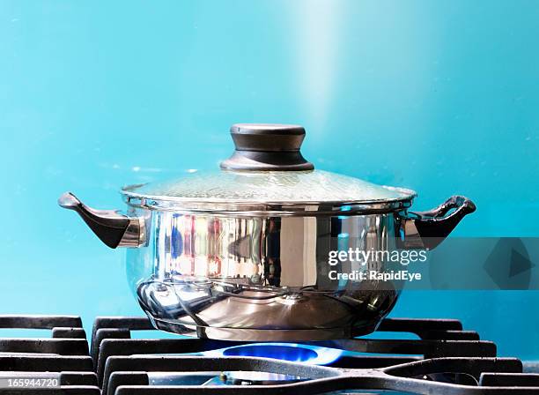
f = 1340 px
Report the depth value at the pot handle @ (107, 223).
981mm
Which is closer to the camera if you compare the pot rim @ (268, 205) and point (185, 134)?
the pot rim @ (268, 205)
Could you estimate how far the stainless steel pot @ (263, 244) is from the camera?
948mm
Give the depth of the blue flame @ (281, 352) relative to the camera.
1042mm
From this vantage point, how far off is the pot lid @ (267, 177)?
993mm
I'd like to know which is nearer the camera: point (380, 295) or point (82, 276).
point (380, 295)
